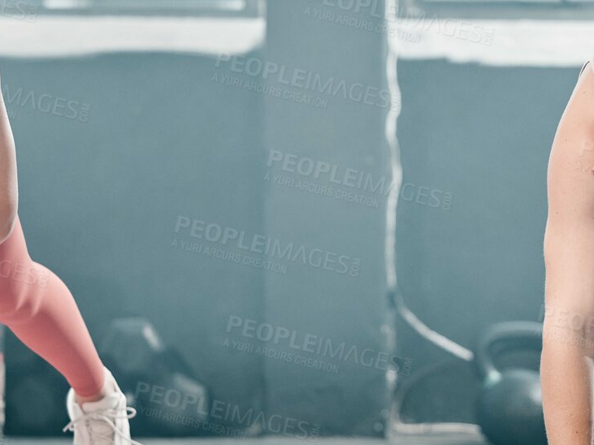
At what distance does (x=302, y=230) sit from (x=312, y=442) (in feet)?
2.52

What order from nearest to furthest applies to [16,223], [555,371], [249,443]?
[555,371], [16,223], [249,443]

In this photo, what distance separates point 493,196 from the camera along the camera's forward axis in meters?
5.09

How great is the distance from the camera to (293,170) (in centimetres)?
484

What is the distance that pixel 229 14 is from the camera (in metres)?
5.10

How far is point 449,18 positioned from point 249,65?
0.81 m

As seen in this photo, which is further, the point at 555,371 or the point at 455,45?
the point at 455,45

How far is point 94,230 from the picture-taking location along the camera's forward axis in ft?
16.5

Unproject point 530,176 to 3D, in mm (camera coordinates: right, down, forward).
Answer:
(892, -175, 5093)

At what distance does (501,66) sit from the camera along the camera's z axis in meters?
5.12

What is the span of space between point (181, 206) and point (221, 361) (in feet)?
1.99

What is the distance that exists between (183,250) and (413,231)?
88cm

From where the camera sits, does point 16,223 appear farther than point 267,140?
No

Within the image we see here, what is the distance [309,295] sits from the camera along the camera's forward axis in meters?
4.83

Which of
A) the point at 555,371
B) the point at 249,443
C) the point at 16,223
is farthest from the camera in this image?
the point at 249,443

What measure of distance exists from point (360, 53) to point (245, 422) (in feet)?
4.64

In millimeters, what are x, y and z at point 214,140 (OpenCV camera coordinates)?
(-312, -313, 5048)

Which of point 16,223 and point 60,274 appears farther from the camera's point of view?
point 60,274

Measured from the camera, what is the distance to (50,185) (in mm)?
5032

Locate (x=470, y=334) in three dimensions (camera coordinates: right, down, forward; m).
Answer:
(0.66, 0.43, 5.07)

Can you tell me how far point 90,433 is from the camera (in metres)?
2.76

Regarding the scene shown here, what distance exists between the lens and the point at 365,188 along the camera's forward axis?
4.81m

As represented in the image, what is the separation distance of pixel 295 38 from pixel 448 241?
3.20 ft
